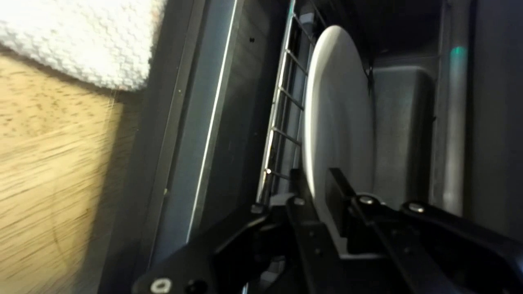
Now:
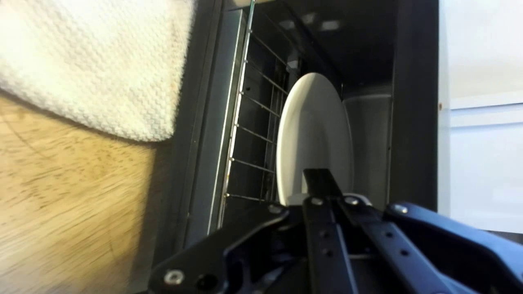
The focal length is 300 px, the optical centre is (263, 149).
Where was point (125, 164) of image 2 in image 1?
[82, 119]
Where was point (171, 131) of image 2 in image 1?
[149, 76]
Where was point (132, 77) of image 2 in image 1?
out of view
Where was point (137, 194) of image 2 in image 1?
[100, 165]
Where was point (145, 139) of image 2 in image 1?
[111, 84]
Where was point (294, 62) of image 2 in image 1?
[309, 15]
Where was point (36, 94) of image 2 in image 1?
out of view
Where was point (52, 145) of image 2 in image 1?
out of view
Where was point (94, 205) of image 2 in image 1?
[30, 175]
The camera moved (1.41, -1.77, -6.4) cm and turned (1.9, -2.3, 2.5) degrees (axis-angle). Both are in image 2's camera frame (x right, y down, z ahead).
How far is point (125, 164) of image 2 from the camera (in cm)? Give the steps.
In image 1: (82, 119)
Lens distortion: small
Without the rotation = (82, 119) rotated by (-1.9, 2.3, -2.5) degrees = (98, 137)
Shift in x = 98 - 125 = -27 px
Pixels from centre = 98 - 263 = -165 px
Depth = (focal length × move right - pixels from centre × move ahead) / shift = (300 × 1.41 - (-165) × (-6.4)) / (-27) = (423 - 1056) / (-27) = -633 / (-27) = 23.4 cm
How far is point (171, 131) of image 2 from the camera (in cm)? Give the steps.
In image 1: (149, 76)
Lens distortion: small
Without the rotation = (149, 76) rotated by (-1.9, 2.3, -2.5) degrees = (161, 92)
Shift in y = 92 - 131 = -39 px
Pixels from centre = 92 - 149 = -57 px
Depth = (focal length × move down - pixels from centre × move ahead) / shift = (300 × (-1.77) - (-57) × (-6.4)) / (-39) = (-531 - 364.8) / (-39) = -895.8 / (-39) = 23.0 cm
